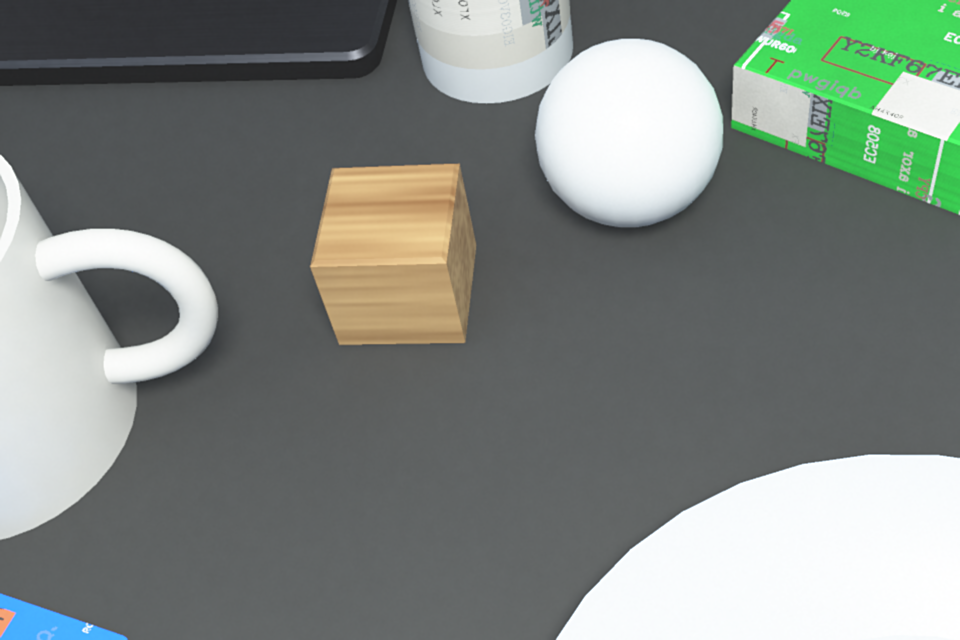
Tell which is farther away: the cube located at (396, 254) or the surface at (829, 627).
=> The cube located at (396, 254)
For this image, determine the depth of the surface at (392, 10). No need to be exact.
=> Approximately 0.45 metres
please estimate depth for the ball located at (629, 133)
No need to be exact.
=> Approximately 0.33 metres
